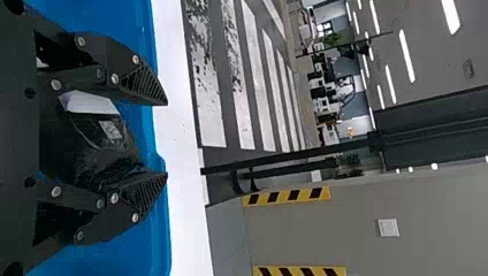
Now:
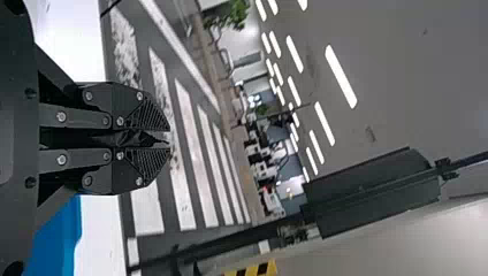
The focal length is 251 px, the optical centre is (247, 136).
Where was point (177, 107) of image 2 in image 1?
[242, 28]
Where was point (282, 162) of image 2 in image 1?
[347, 99]
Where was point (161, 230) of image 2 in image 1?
[224, 145]
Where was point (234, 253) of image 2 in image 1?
[287, 178]
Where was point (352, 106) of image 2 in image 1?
[453, 31]
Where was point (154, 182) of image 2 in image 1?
[218, 99]
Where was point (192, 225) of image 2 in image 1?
[251, 147]
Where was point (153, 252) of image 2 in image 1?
[217, 162]
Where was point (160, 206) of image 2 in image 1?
[223, 123]
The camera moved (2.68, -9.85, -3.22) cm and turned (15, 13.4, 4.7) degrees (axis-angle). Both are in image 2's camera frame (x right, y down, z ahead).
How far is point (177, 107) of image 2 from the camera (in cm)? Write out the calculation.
Same point in image 1: (242, 28)
Lens distortion: small
Without the rotation = (242, 28) rotated by (-15, -13.4, -4.7) degrees = (178, 100)
Disparity in y = 100 - 107 = -7 px, too small to triangulate
Depth by eye ≈ 352.4 cm
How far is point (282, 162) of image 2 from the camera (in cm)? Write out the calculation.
Same point in image 1: (347, 99)
Lens distortion: small
Without the rotation = (347, 99) rotated by (-15, -13.4, -4.7) degrees = (283, 160)
Disparity in y = 160 - 162 = -2 px, too small to triangulate
Depth by eye ≈ 1057.3 cm
